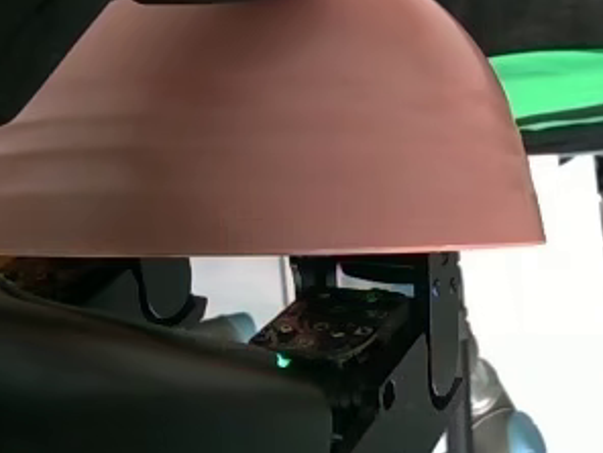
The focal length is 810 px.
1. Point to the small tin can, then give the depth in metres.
I can't find the small tin can in this picture.
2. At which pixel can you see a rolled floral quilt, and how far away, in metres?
I don't see the rolled floral quilt anywhere in the frame.
